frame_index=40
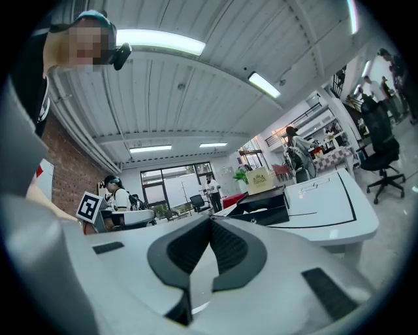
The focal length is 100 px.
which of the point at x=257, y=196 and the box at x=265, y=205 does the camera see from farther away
the point at x=257, y=196
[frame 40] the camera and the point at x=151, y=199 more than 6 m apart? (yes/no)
no
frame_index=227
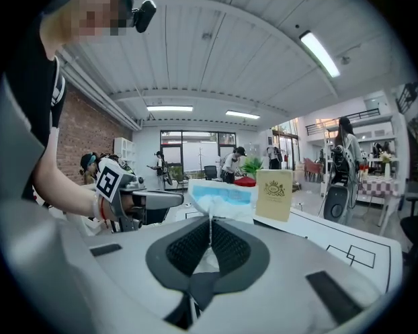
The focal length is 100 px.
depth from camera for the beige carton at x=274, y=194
It's about 0.39 m away.
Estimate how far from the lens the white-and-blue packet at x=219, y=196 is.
0.12 m, roughly.
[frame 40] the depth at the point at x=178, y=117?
2.37 m, roughly.
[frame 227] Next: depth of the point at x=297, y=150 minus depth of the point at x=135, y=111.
1.49 m, approximately.
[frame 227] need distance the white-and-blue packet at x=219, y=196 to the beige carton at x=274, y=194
Just about 0.40 m.
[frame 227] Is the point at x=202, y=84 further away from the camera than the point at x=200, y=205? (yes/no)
yes
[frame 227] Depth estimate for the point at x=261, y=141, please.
Its depth is about 4.62 m.
